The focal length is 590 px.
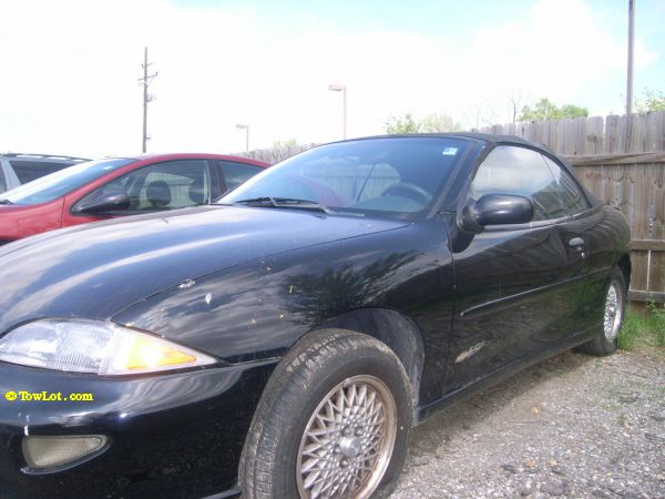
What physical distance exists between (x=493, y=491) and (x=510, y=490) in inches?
2.8

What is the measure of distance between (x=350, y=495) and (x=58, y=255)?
1371 millimetres

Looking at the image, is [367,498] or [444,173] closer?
[367,498]

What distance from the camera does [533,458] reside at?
2.73 metres

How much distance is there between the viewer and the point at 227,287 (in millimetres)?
1798

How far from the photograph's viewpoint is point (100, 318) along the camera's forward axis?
1.66 metres

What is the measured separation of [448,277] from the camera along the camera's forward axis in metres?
2.46

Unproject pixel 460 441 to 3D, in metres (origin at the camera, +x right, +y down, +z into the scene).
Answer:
(0.64, 0.96, 2.93)

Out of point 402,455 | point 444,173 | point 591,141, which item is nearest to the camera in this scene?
point 402,455

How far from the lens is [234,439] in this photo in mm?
1747

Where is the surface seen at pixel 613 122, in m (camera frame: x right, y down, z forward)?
(2.86, -1.29, 5.98)

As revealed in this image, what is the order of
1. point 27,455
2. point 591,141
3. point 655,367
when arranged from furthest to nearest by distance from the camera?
1. point 591,141
2. point 655,367
3. point 27,455

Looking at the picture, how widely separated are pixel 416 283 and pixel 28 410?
4.58ft

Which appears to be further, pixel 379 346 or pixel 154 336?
pixel 379 346

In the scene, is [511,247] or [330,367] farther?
[511,247]

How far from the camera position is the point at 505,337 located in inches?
113

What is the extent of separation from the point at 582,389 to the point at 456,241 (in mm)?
1805

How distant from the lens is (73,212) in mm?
4234

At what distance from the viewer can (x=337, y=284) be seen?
6.68 feet

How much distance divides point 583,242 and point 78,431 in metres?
2.99

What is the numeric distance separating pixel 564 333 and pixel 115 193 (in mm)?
3303

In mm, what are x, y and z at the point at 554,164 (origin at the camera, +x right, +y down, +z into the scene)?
(1457, -556, 3859)

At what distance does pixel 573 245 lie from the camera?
11.1 ft
